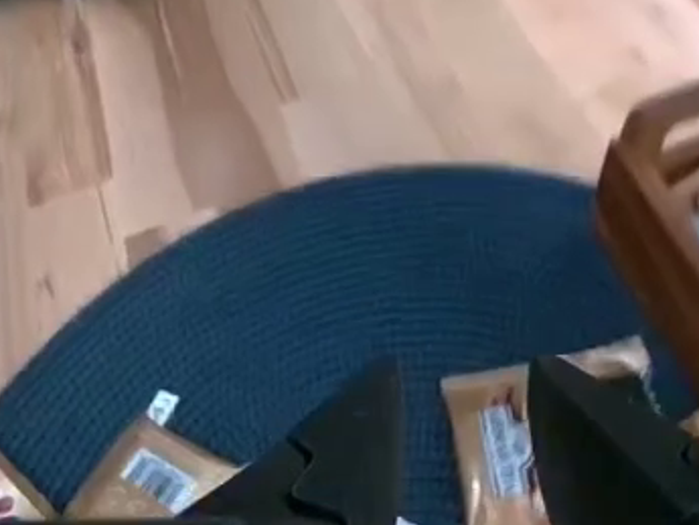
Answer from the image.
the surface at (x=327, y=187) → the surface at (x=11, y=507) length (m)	0.176
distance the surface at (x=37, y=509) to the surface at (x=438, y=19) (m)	0.293
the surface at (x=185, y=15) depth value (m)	0.392
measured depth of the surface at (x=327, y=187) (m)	0.306
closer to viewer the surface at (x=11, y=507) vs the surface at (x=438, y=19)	surface at (x=11, y=507)
